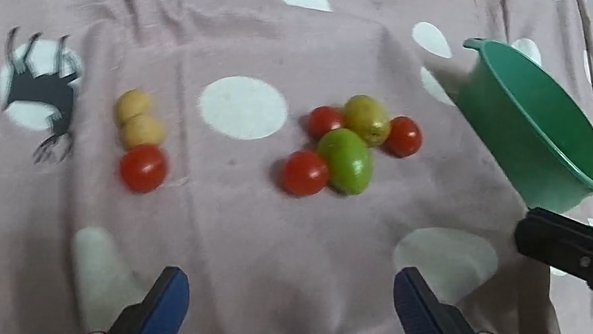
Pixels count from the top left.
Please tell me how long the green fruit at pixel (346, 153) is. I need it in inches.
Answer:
Measured end to end, the green fruit at pixel (346, 153) is approximately 1.7 inches.
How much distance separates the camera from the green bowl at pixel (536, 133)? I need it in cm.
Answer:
Measured from the camera, the green bowl at pixel (536, 133) is 21.4 centimetres away.
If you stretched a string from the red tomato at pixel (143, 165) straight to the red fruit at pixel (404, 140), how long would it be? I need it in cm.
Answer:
Going straight from the red tomato at pixel (143, 165) to the red fruit at pixel (404, 140) covers 18.5 centimetres.
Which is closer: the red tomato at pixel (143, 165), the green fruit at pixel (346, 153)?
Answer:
Depth-wise, of the red tomato at pixel (143, 165) and the green fruit at pixel (346, 153), the nearer is the red tomato.
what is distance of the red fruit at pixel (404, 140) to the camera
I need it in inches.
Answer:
Relative to the camera, the red fruit at pixel (404, 140) sits at a depth of 9.8 inches.
